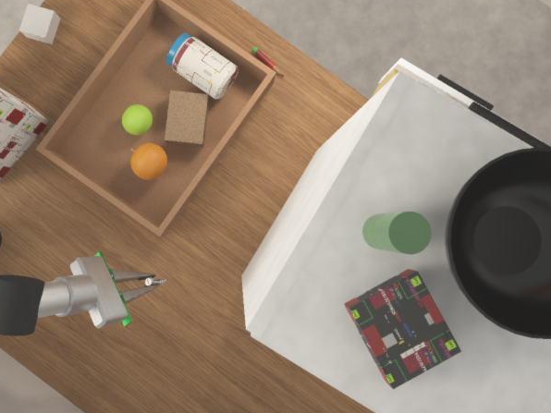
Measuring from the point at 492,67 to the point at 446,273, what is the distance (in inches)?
60.94

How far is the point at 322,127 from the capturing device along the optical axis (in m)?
1.046

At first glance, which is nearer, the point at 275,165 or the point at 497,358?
the point at 497,358

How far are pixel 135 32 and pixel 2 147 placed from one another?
1.145 ft

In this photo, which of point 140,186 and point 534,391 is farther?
point 140,186

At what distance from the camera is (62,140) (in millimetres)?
979

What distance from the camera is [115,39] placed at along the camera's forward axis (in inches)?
40.11

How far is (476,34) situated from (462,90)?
3.685ft

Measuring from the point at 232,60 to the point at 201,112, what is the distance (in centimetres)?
14.1

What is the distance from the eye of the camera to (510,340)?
1.685 ft

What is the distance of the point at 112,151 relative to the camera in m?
1.006

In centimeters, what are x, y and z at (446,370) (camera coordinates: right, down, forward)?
(17.2, 16.5, 50.7)

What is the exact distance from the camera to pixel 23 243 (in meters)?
0.986

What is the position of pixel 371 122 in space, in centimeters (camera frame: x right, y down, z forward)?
(9.9, -8.8, 51.1)

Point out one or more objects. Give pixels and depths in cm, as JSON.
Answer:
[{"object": "jar", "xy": [202, 66], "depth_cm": 94.9}]

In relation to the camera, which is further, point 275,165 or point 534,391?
point 275,165

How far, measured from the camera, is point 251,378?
1.013 meters

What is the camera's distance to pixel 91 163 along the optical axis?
1.001 meters
